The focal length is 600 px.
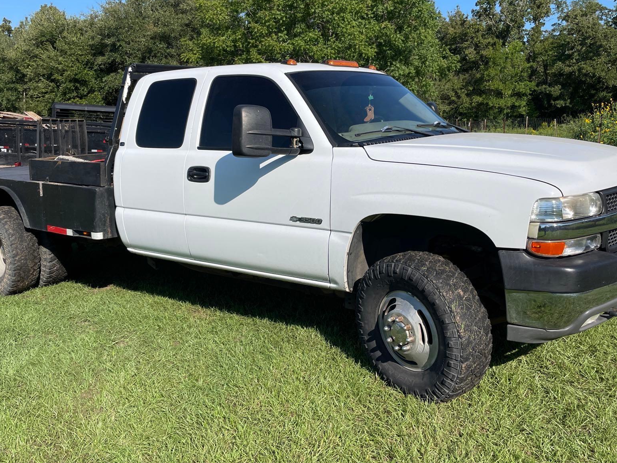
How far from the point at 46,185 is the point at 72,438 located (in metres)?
2.89

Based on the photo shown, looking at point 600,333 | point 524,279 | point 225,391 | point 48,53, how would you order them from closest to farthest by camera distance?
1. point 524,279
2. point 225,391
3. point 600,333
4. point 48,53

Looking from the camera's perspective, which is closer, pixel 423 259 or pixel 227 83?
pixel 423 259

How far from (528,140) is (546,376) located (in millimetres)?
1520

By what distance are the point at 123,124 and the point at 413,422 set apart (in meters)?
3.45

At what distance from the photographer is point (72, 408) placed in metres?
3.60

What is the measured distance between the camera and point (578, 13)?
158 ft

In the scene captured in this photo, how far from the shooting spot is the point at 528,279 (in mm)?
3159

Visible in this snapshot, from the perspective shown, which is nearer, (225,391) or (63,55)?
(225,391)

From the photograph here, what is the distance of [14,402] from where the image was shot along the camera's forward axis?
12.1ft

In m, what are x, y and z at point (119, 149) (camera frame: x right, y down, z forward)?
(-1.62, -0.70, 5.10)

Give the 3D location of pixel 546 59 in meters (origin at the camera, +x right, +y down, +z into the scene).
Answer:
(18.80, -13.62, 47.36)

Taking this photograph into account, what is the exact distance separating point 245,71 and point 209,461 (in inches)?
108

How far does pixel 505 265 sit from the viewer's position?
3.21 meters

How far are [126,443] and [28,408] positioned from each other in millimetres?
815

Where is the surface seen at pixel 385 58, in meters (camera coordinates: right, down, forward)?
(3.51, -7.95, 27.29)

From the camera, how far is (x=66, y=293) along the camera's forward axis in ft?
19.5

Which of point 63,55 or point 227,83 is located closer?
point 227,83

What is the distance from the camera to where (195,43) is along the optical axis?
1131 inches

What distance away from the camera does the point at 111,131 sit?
17.5 ft

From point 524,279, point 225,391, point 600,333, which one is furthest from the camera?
point 600,333

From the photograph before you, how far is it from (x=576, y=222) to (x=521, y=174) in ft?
1.23

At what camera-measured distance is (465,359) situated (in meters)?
3.40
